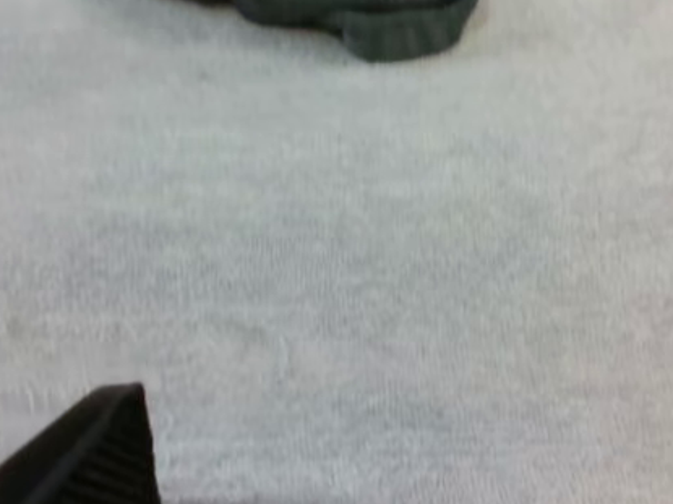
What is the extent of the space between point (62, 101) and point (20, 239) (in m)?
0.105

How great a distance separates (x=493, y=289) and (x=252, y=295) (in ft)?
0.350

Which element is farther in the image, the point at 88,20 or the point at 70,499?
the point at 88,20

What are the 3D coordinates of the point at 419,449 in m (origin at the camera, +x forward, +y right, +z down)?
(0.378, 0.032, 0.076)

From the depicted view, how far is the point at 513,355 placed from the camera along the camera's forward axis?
40.5 centimetres

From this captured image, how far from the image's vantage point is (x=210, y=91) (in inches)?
21.40

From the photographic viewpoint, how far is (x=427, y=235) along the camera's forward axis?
1.496ft

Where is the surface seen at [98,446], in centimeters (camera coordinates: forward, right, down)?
(9.7, -2.3, 1.9)

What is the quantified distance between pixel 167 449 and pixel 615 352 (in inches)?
7.21

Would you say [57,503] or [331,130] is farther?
[331,130]

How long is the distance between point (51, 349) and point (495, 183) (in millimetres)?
217

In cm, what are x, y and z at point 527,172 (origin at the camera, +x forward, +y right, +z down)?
(48.0, 9.4, -3.9)

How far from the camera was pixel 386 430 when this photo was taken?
0.385m

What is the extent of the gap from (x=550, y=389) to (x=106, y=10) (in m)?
0.369

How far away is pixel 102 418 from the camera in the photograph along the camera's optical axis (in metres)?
0.100

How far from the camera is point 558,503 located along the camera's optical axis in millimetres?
358

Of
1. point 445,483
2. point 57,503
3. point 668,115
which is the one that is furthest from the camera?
point 668,115

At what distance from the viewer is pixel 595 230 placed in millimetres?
450

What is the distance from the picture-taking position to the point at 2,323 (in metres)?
0.439

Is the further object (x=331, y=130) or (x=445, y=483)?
(x=331, y=130)

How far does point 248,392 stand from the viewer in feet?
1.322

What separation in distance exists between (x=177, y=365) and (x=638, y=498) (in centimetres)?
19.0

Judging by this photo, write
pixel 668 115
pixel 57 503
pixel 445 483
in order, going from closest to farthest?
pixel 57 503 → pixel 445 483 → pixel 668 115
